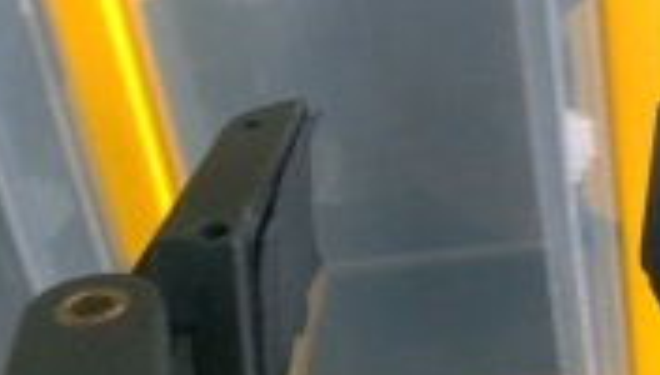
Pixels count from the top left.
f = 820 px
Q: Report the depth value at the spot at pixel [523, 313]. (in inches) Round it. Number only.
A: 6
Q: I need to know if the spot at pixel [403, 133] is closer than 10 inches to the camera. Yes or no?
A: Yes
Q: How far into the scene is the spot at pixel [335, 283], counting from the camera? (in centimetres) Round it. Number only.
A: 17
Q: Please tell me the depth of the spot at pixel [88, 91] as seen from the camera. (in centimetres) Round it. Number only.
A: 15
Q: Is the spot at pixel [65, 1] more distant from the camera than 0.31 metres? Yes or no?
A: No
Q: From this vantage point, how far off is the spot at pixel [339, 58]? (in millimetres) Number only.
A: 147
